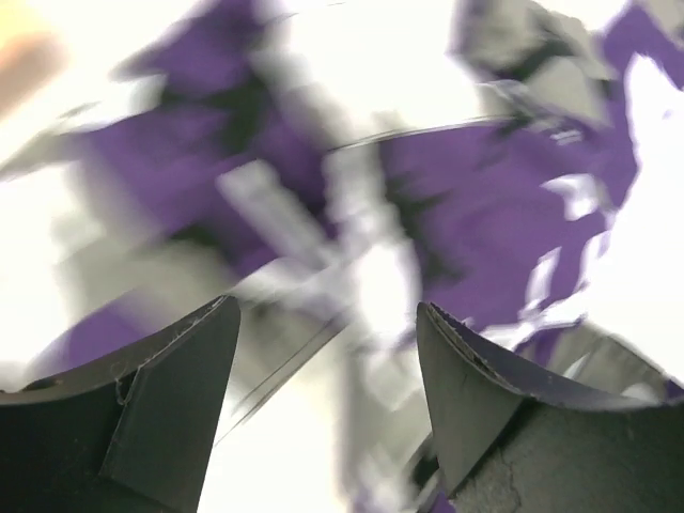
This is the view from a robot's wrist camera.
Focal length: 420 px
distance from camera to the surface at <172, 126>?
Options: 24.0 cm | 49.8 cm
-> 24.0 cm
Distance of the surface at <668, 113> from the lens?
Options: 84.9 cm | 40.3 cm
-> 40.3 cm
Estimate how far from the lens the surface at <638, 250> is.
Options: 88.8 cm | 40.7 cm
-> 40.7 cm
Estimate depth: the surface at <293, 81>.
Options: 14.7 cm | 26.7 cm
-> 26.7 cm
What distance is the surface at <213, 362> from the camera at?
Options: 12.3 cm | 6.1 cm
-> 12.3 cm
From the camera's point of view, is the surface at <214, 17> or the surface at <658, 21> farther away?
Options: the surface at <214, 17> | the surface at <658, 21>
-> the surface at <658, 21>
